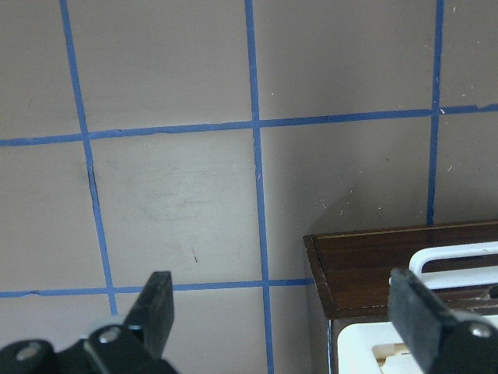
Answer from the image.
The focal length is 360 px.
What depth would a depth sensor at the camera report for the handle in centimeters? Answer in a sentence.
From where the picture was taken, the handle is about 37.0 centimetres away.
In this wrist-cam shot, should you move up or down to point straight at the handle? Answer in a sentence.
In the wrist camera frame, the gripper points at the handle by going down.
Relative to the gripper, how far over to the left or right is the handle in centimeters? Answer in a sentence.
The off-center distance of the handle from the gripper centerline is 21.3 centimetres to the right.
